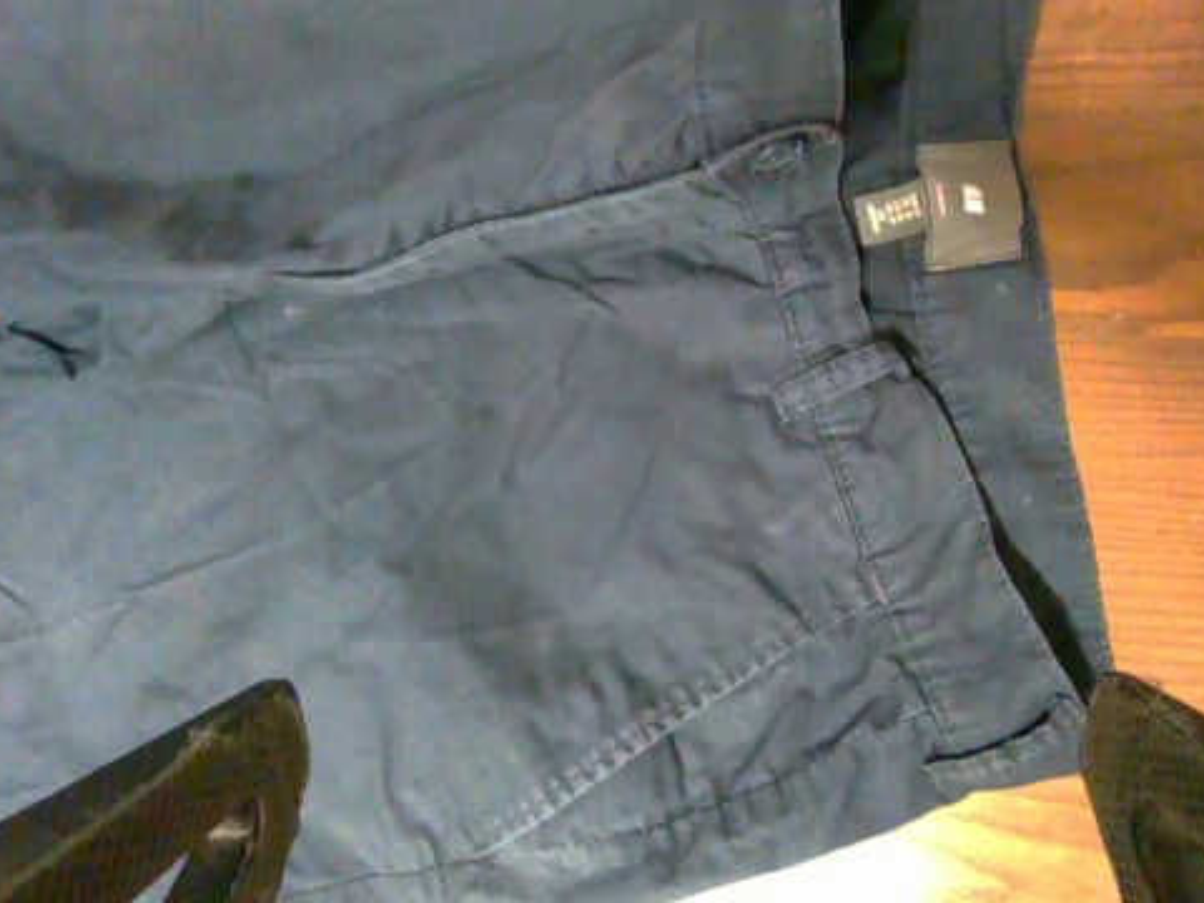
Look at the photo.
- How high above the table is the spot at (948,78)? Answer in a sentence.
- Its height is 0.6 in.
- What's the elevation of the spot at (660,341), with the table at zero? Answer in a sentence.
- It's 0.0 in up.
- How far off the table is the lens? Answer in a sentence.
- The camera is at 10.9 in.
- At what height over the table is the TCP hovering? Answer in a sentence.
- I'd estimate 7.2 in.
